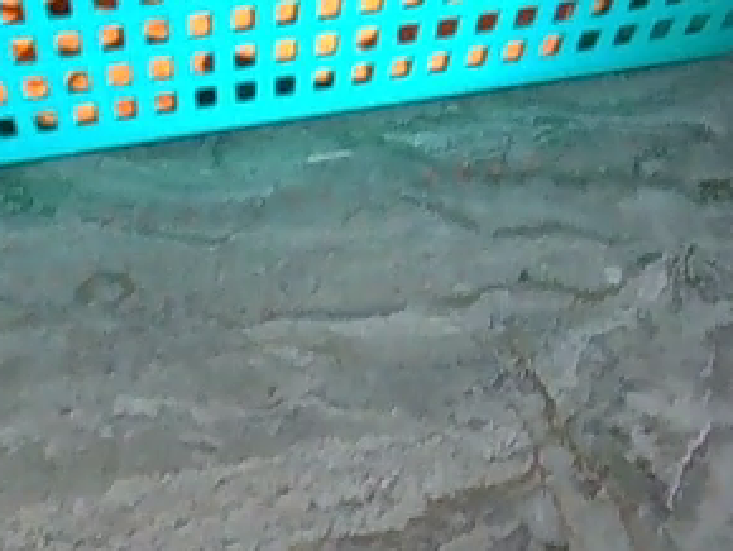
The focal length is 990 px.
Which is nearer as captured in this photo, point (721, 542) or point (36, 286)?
point (721, 542)

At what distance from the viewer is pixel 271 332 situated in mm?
231

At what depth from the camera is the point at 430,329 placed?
0.768 ft

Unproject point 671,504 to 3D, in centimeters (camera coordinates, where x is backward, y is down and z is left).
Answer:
(-20.7, 4.6, -6.0)

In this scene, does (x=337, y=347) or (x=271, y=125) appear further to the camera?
(x=271, y=125)

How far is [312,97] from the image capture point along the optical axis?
0.267 m

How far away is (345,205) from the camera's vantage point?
0.852 feet

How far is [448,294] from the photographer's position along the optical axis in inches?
9.50

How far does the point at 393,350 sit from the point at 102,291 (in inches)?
2.84

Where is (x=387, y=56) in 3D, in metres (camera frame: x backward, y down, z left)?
(-0.260, -0.057, -0.005)

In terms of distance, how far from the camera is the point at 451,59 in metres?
0.268

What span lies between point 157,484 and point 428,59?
0.133 meters

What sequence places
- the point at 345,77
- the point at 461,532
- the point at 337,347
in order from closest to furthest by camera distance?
the point at 461,532, the point at 337,347, the point at 345,77

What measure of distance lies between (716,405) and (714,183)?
0.072 m

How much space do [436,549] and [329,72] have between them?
12.8cm

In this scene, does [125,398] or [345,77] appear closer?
[125,398]

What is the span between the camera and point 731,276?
249 millimetres

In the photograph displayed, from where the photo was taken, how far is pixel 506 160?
27.4cm

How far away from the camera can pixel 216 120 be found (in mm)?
265

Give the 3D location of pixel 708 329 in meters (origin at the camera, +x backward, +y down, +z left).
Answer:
(-0.238, 0.012, -0.078)

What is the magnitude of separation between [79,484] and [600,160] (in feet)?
0.528

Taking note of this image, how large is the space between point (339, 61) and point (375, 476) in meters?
0.109

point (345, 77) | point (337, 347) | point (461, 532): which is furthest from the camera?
point (345, 77)
